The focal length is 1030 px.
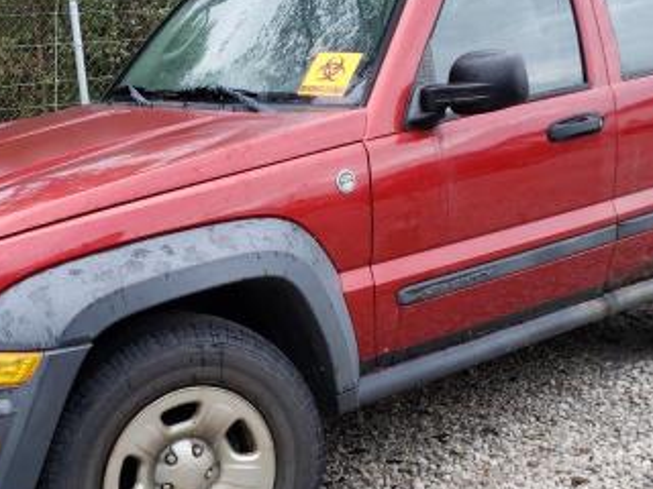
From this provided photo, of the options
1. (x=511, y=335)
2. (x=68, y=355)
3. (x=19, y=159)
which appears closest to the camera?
(x=68, y=355)

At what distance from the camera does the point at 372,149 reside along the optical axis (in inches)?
119

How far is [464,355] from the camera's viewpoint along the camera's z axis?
3380 millimetres

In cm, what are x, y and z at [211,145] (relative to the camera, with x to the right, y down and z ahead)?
(-32, -27, 284)

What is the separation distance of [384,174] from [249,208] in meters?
0.46

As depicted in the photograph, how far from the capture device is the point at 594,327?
5.01m

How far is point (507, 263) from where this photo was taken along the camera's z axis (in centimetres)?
340

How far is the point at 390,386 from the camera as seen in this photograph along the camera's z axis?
3.18m

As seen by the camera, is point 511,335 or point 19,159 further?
point 511,335

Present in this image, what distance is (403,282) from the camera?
3.13 m

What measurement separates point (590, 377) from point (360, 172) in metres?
1.85

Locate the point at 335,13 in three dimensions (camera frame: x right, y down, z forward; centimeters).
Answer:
(3, -76, 339)

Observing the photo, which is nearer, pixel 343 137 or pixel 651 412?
pixel 343 137

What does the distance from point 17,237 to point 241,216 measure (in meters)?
0.61

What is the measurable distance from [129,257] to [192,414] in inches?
18.5

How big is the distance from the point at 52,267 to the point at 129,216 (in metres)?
0.24

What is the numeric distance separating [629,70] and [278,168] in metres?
1.58

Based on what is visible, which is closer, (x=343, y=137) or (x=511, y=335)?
(x=343, y=137)

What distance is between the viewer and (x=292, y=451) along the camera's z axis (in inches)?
113

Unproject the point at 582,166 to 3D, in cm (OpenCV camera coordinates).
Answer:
(88, -27, 358)

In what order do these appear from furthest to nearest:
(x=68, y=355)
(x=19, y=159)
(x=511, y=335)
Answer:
(x=511, y=335) → (x=19, y=159) → (x=68, y=355)

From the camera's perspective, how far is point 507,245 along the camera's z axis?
11.2ft

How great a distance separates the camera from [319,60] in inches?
129
